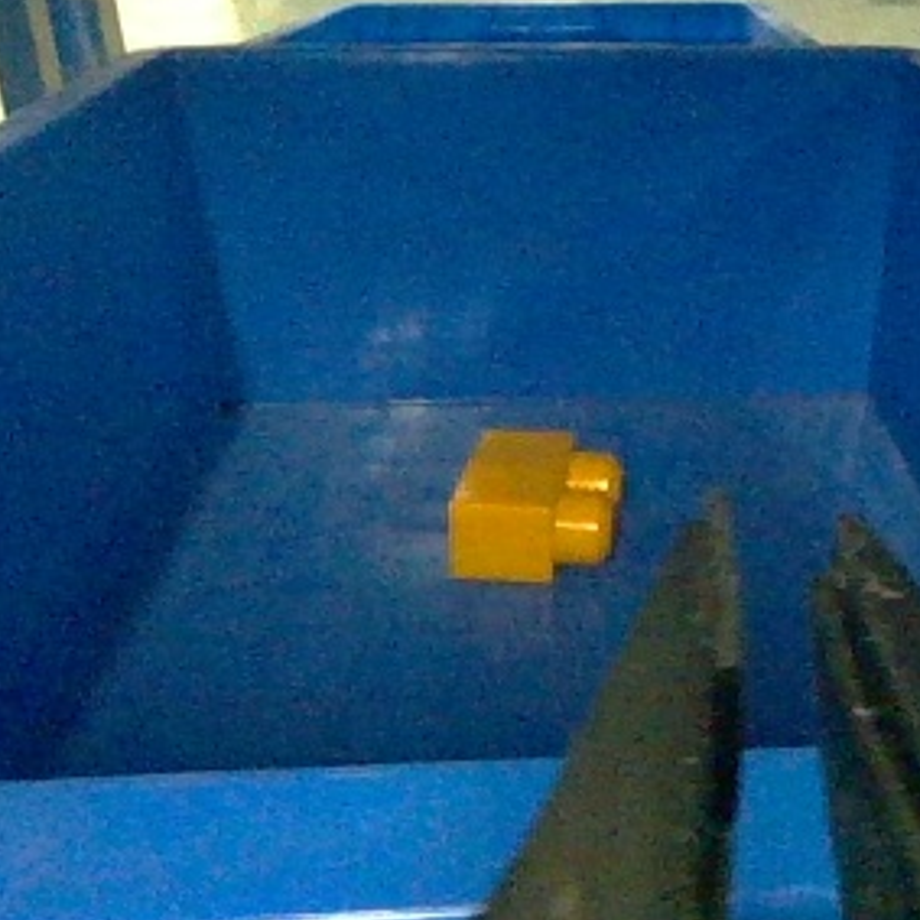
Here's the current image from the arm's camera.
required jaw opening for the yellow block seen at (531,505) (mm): 63
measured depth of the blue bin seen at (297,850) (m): 0.131
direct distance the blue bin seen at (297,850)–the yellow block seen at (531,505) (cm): 34.8
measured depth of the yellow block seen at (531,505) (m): 0.478
